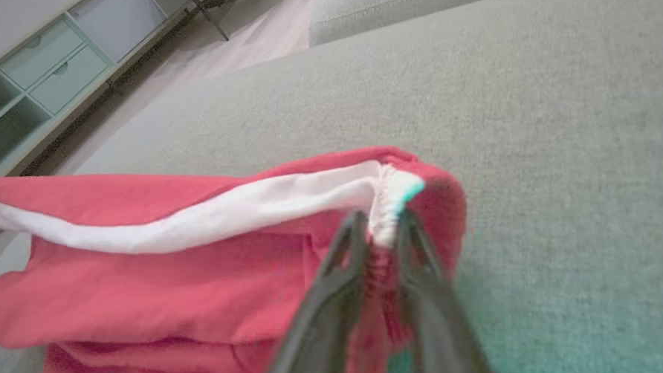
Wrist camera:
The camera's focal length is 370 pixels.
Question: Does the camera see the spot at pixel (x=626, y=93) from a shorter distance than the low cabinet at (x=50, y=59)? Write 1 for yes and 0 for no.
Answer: 1

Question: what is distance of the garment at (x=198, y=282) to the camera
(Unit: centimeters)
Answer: approx. 14.9 centimeters

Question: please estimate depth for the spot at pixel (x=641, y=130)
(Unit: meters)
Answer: approx. 0.123 meters

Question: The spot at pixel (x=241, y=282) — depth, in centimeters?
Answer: approx. 13.8 centimeters

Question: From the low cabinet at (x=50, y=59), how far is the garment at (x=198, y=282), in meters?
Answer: approx. 2.278 meters

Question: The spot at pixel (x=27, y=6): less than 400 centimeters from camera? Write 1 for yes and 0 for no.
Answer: 1

